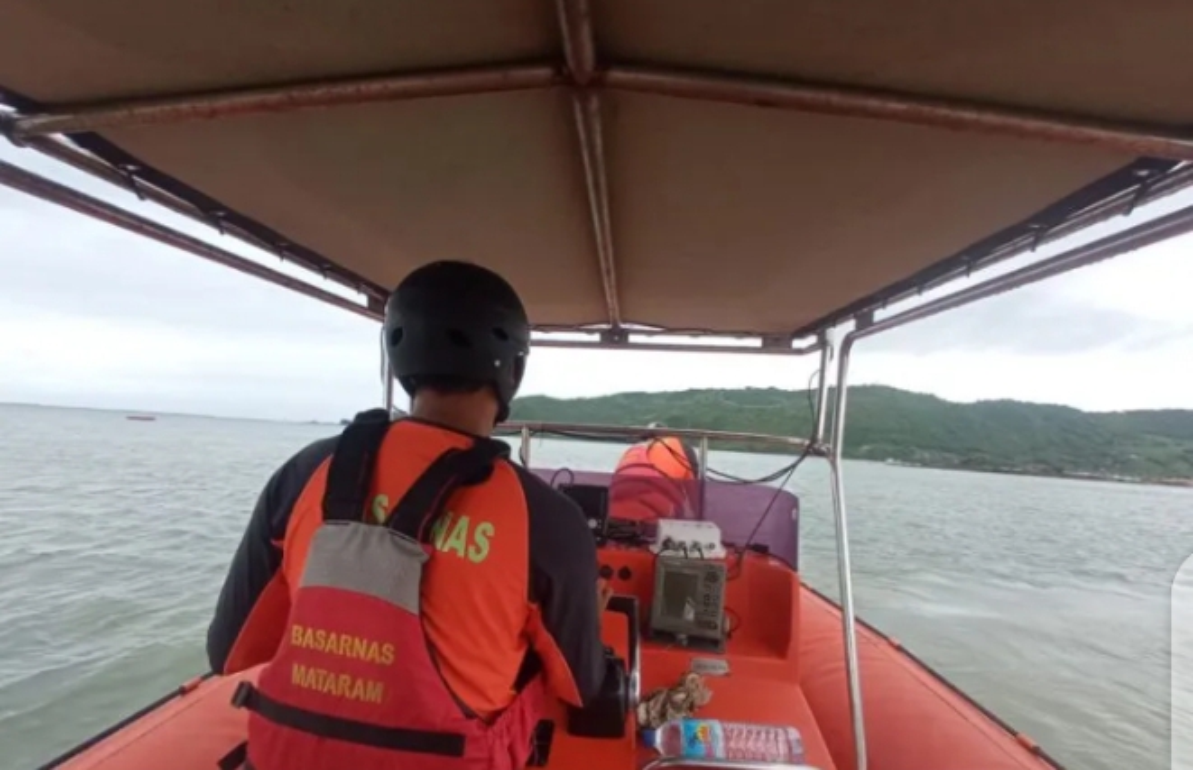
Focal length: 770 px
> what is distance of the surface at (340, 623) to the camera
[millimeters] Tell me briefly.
968 millimetres from the camera.
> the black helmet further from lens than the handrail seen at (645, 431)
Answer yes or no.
no
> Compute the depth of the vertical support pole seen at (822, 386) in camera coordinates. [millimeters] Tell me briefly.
That's 2303 millimetres.
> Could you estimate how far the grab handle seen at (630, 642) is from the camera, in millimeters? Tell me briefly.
About 1602 millimetres from the camera.
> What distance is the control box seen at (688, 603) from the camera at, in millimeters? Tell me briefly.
1979 millimetres, roughly.
